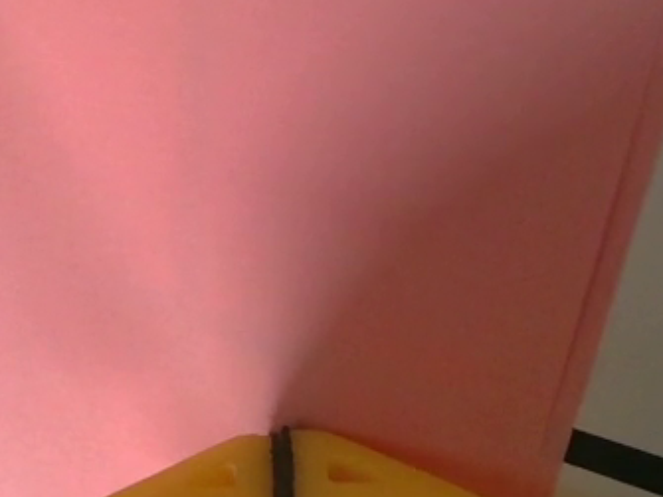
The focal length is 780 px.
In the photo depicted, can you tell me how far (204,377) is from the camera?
0.096 meters

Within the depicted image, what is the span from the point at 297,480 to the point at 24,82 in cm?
5.8

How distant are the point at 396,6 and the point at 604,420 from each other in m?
0.044

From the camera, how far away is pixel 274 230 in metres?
0.086

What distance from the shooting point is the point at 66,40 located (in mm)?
89

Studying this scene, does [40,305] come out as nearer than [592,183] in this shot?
No

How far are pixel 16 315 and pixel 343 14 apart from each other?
6.6cm

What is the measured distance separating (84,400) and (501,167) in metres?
0.067

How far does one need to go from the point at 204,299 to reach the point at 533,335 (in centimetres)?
3.8

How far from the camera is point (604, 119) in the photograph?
0.069 m

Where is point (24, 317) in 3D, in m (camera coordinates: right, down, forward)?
(-0.043, 0.010, 0.108)

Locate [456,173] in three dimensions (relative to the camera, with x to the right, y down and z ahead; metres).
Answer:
(0.012, -0.007, 0.075)

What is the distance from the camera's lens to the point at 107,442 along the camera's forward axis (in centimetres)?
10.8

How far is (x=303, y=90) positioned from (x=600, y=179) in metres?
0.029

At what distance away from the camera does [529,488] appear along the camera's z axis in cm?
8.4

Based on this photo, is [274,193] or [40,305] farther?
[40,305]

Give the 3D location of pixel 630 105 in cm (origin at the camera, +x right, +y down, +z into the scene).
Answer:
(2.5, -1.2, 6.7)

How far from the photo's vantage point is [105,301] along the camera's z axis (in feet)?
0.328

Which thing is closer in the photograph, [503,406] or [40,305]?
[503,406]

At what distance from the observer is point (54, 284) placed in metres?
0.103

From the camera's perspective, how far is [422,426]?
8.6 cm
